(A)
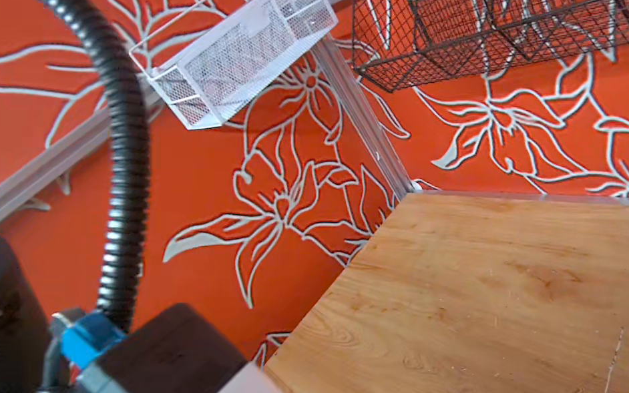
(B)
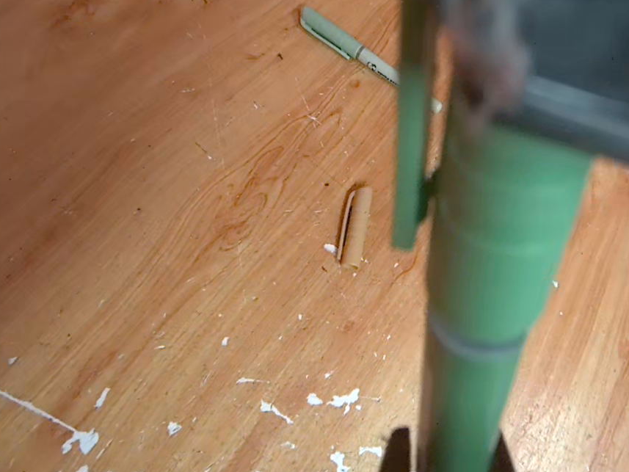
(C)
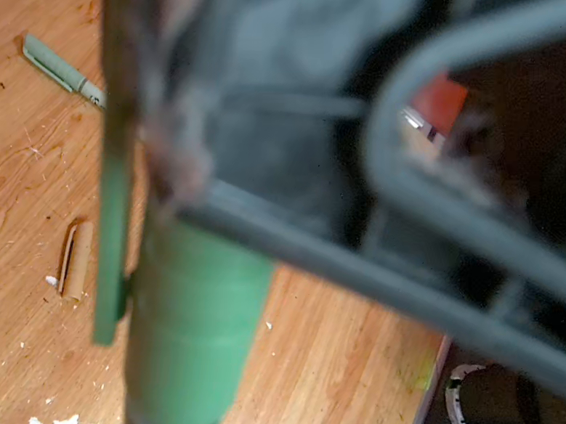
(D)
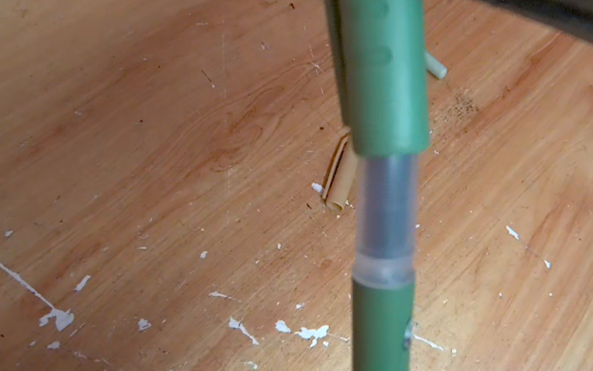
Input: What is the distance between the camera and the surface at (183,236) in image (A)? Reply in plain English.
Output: That's 79.1 centimeters.
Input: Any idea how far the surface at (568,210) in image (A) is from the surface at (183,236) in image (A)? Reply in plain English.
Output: My estimate is 61.4 centimeters.
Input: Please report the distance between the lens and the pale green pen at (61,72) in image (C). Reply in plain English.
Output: I'd say 37.8 centimeters.
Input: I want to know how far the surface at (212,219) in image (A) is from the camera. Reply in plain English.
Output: Around 81.6 centimeters.
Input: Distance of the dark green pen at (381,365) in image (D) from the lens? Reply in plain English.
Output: The depth is 7.6 centimeters.
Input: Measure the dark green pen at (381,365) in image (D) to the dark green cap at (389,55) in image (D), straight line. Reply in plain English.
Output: It comes to 5.1 centimeters.
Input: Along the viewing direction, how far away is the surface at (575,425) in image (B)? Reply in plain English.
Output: Depth: 34.2 centimeters.
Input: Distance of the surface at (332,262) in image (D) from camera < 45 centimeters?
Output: yes
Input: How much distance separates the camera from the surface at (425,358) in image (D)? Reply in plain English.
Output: 25.9 centimeters.
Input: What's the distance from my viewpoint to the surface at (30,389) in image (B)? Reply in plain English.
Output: I'd estimate 33.8 centimeters.
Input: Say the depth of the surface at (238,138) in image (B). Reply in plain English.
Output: Estimated at 38.7 centimeters.
